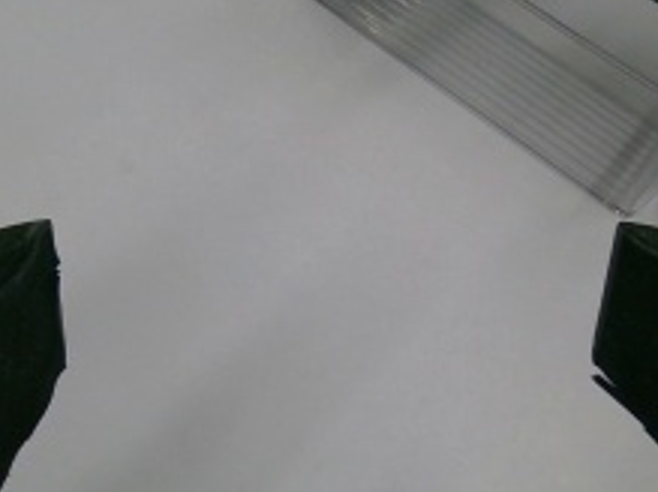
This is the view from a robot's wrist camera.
Question: Depth of the spot at 377,442 from the viewer?
A. 12 cm B. 26 cm
Answer: B

Question: Which one is farther, camera-wise: the spot at 79,400 or the tray near 554,61?
A. the spot at 79,400 B. the tray near 554,61
Answer: B

Question: What depth does the camera see the spot at 440,271 at?
A. 49 cm B. 76 cm C. 31 cm
Answer: C

Question: What's the range from the camera to the spot at 356,121?
A. 17 cm B. 151 cm C. 74 cm D. 36 cm
Answer: D

Question: Does the spot at 157,118 appear closer to the camera than the spot at 332,349 in this picture?
A. Yes B. No
Answer: B

